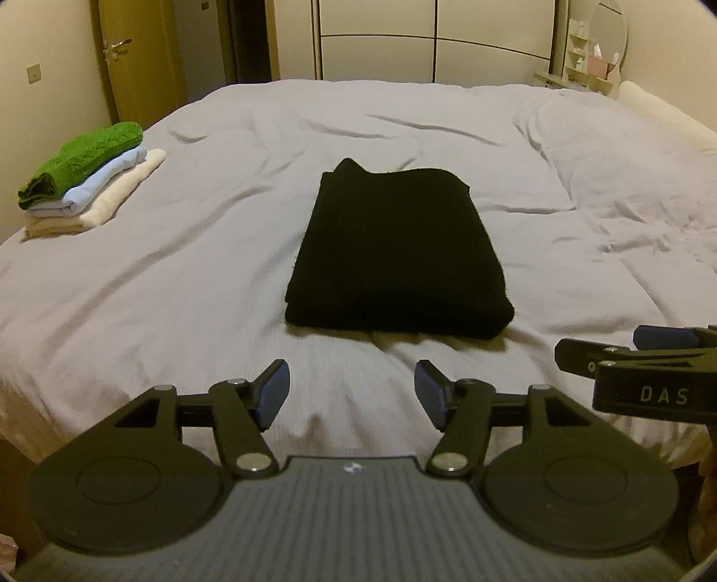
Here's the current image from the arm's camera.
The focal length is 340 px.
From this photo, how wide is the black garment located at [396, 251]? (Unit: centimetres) about 19 cm
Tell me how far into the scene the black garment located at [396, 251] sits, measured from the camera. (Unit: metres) about 0.32 m
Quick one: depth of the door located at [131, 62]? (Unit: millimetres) about 1325 mm
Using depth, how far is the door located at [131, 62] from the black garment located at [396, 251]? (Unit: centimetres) about 214 cm
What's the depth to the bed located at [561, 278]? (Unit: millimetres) about 340 mm
